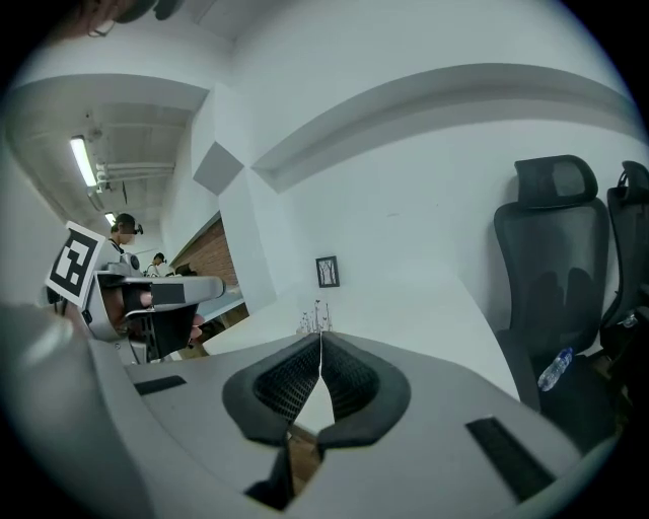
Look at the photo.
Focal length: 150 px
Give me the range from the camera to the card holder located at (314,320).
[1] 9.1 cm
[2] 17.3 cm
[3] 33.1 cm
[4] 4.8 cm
3
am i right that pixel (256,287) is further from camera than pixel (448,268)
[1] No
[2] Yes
2
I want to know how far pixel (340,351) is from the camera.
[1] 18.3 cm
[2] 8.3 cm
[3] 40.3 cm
2
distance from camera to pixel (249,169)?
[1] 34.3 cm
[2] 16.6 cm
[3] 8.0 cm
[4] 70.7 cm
4
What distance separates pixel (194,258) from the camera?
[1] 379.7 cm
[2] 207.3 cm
2
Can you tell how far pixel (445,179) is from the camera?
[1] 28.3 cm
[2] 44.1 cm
2
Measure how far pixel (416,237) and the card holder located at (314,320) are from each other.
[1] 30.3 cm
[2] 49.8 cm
2
